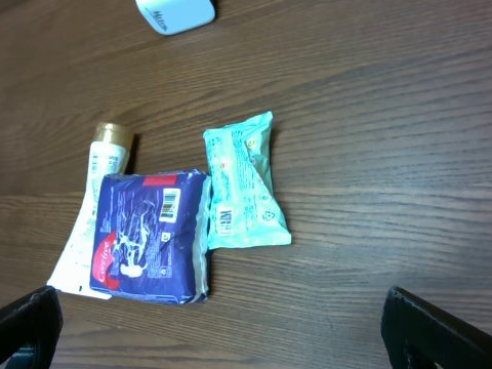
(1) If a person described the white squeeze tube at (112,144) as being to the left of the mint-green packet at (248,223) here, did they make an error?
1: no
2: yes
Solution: 1
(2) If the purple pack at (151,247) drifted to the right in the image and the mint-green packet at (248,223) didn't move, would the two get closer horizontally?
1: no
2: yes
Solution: 2
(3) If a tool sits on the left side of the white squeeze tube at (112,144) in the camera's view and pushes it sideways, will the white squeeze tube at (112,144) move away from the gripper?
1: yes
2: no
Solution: 2
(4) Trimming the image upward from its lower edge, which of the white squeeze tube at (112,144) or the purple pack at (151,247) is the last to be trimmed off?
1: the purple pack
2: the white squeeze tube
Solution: 2
